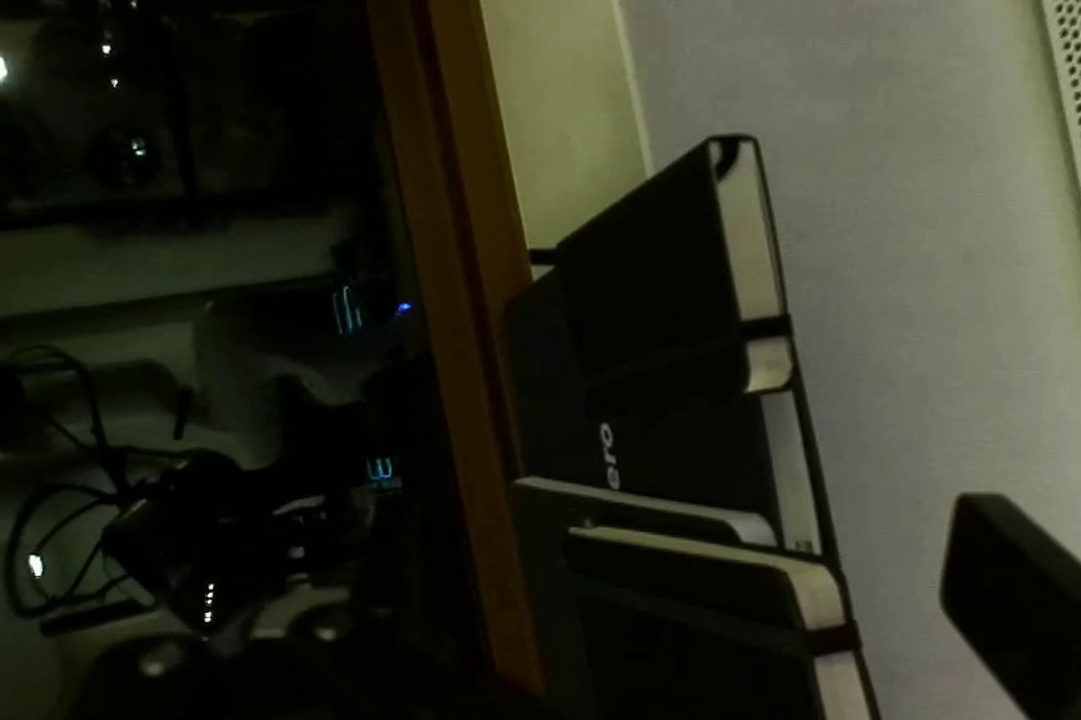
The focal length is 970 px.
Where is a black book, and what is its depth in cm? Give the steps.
Position in the image: (671, 262)
Endpoints: (653, 177), (692, 402)
Size in the image = sqrt((692 - 653)**2 + (402 - 177)**2) = 228 px
Actual size ~ 6.6 cm
Distance = focal length * actual size / size in the image = 970 * 6.6 / 228 = 28.1 cm
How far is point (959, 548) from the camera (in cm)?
15.6
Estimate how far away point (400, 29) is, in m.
0.522
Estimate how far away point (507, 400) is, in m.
0.488
